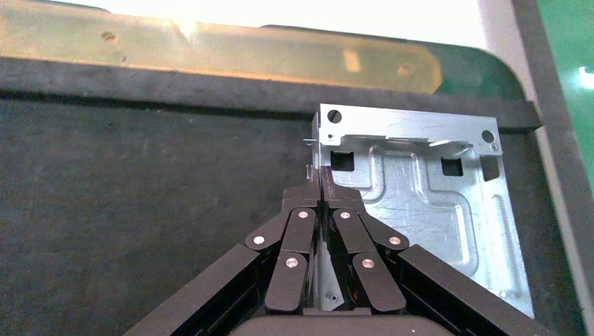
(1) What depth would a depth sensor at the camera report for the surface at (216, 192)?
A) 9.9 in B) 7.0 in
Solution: B
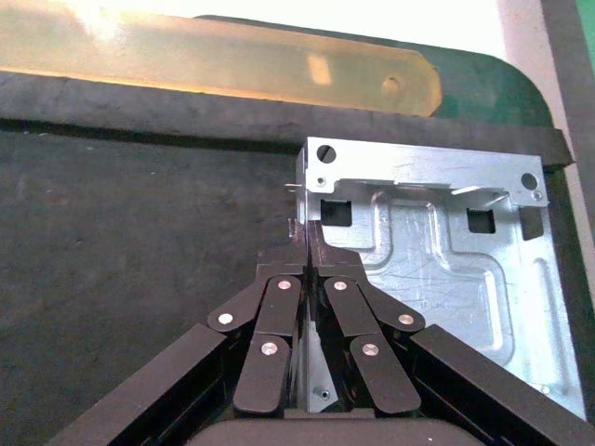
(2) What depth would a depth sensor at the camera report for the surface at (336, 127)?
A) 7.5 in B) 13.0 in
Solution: A
